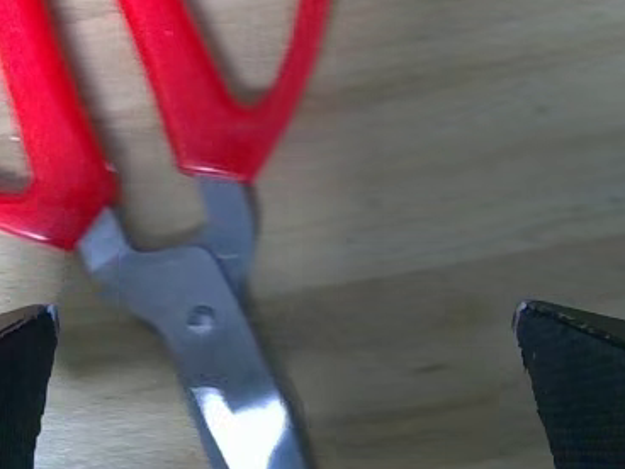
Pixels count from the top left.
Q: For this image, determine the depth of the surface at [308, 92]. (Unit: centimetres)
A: 12.0 centimeters.
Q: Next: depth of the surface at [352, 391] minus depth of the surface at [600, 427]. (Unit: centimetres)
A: 3.1 centimeters.
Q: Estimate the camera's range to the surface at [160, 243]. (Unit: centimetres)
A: 11.2 centimeters.
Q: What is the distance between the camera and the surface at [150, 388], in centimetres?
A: 11.0 centimeters.
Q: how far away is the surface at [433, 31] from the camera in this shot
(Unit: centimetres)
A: 12.4 centimeters.
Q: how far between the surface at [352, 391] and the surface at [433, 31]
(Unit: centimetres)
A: 6.5 centimeters.
